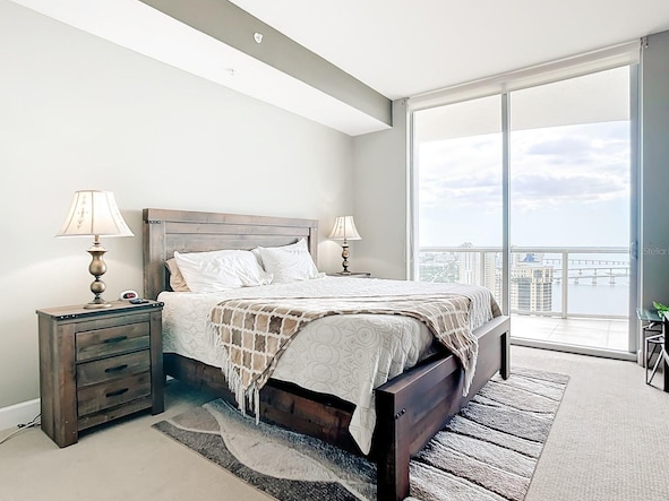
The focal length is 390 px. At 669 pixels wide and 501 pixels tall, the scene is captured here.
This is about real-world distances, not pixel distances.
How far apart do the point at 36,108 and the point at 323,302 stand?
2143 mm

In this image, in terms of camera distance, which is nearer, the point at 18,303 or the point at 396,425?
the point at 396,425

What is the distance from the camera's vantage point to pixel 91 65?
2.61 meters

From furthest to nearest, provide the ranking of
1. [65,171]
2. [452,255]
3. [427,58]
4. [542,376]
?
1. [452,255]
2. [427,58]
3. [542,376]
4. [65,171]

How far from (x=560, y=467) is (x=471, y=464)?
0.41 meters

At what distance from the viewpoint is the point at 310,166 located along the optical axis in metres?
4.62

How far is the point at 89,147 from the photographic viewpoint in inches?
102

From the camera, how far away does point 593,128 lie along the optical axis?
4.10 meters

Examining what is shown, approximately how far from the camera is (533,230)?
4561mm

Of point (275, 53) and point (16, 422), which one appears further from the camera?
point (275, 53)

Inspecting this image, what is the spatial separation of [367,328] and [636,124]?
355 cm

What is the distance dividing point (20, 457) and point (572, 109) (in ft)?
18.1

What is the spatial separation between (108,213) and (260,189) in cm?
184

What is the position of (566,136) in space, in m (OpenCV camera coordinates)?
(2.54, -1.25, 4.32)

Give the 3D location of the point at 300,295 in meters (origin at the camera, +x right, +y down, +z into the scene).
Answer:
(-0.23, 0.30, 2.54)

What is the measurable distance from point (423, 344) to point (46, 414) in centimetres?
209

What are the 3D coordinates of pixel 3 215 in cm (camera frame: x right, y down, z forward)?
(-194, -21, 221)

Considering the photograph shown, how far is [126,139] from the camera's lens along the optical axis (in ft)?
9.19

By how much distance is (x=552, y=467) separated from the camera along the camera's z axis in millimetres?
1834

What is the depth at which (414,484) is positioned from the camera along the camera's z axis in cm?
169

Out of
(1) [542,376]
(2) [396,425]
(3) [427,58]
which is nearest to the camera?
(2) [396,425]

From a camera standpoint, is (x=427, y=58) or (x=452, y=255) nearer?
(x=427, y=58)

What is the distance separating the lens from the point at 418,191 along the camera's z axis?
5054 millimetres
